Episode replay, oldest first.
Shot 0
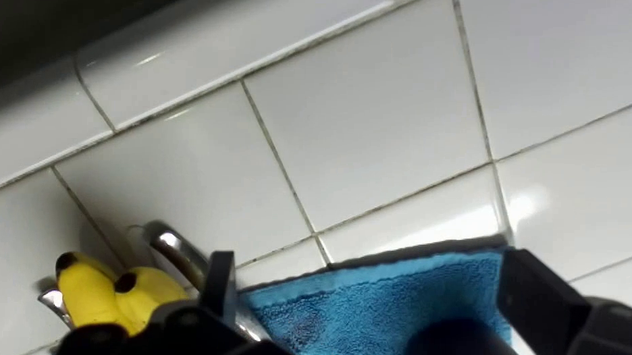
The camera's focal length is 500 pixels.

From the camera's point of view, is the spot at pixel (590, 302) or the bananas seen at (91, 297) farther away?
The bananas seen at (91, 297).
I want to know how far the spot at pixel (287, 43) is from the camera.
~0.243 metres.
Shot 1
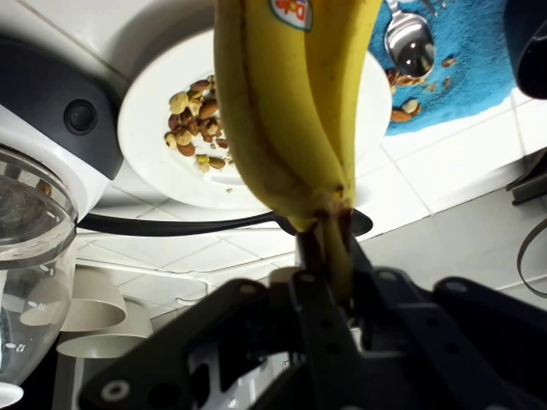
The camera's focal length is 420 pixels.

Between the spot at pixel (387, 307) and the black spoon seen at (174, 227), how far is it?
~0.339 metres.
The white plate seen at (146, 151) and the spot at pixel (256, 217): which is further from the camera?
The spot at pixel (256, 217).
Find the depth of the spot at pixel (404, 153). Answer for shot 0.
~0.279 metres.
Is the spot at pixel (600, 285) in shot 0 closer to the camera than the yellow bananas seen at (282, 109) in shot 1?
No.
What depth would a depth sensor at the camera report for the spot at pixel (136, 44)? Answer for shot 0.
~0.234 metres.
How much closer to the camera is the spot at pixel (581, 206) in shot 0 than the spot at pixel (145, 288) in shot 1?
0.332 metres.
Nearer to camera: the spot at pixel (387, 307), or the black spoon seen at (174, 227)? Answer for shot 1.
The spot at pixel (387, 307).
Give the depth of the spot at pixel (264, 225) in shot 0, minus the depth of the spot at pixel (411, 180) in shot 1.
-0.176 metres.
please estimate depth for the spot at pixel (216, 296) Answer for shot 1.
~0.116 metres.
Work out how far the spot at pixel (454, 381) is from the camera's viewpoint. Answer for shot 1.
~0.079 metres.
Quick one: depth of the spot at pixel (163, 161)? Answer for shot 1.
~0.347 metres.
